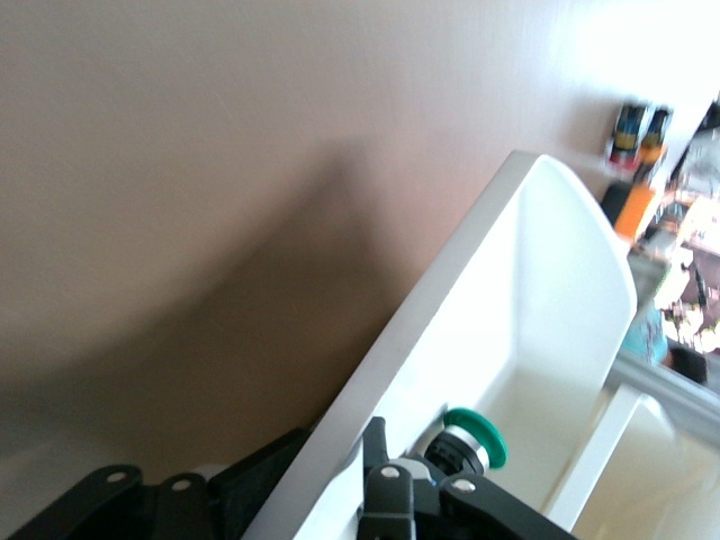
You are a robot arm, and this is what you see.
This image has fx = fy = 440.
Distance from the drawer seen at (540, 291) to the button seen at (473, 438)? approx. 0.097 meters
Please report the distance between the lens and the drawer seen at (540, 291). approx. 0.268 meters
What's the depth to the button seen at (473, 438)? approx. 0.239 meters
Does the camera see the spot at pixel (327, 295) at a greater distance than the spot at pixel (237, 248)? yes
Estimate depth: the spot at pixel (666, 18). approx. 0.501 meters
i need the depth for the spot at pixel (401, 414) approx. 0.213 meters
